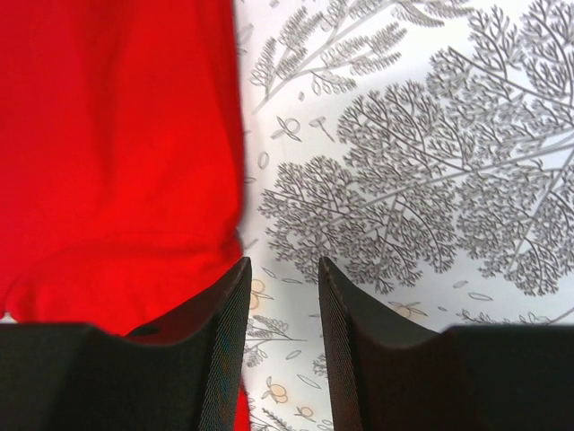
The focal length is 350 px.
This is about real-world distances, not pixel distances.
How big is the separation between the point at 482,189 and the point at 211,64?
0.12 meters

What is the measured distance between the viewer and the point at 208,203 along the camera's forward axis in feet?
0.55

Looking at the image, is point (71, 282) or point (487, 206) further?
point (71, 282)

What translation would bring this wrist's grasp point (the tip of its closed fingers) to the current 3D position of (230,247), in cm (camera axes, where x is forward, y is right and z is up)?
(2.4, -2.7, 0.5)

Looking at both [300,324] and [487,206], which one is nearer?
[487,206]

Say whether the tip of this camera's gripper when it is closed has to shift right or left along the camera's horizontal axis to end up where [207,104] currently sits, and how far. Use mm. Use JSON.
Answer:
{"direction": "left", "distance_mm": 33}

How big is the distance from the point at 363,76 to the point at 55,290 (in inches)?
8.85

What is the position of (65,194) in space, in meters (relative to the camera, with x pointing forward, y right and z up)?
(0.195, -0.123, 0.014)

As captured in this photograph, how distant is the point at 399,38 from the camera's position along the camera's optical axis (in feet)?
0.41

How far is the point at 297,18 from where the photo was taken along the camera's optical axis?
131 millimetres

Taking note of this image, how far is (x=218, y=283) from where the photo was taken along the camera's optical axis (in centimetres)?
11.2

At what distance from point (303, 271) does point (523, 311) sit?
0.09 m

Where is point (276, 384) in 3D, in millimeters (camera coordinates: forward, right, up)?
(200, -6, -94)

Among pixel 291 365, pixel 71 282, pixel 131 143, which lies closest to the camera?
pixel 131 143

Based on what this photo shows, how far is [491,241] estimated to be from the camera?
139 millimetres

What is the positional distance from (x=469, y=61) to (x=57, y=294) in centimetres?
25.8

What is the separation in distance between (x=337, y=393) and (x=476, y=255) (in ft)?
0.29

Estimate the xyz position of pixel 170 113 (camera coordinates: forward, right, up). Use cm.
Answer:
(15.8, -5.2, 4.8)

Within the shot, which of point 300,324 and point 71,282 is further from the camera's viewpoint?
point 71,282

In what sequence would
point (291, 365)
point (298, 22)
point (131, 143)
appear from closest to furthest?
point (298, 22) → point (131, 143) → point (291, 365)

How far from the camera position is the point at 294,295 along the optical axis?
0.573ft

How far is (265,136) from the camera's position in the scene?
15.1 centimetres

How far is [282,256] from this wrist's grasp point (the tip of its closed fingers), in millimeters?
20

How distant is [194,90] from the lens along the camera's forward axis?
0.15 metres

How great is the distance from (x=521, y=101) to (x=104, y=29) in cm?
16.9

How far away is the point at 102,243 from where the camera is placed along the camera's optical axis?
19.8 cm

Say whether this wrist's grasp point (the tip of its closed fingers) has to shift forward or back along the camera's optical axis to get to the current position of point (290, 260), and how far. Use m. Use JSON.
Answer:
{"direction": "forward", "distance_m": 0.019}
